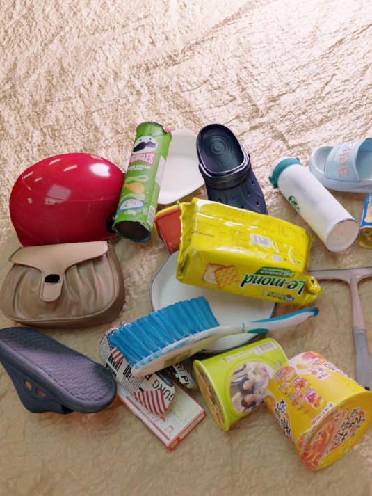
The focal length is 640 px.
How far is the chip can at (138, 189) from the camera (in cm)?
117.3
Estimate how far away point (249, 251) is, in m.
0.996
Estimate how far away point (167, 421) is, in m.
0.968
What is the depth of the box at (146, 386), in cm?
97.3
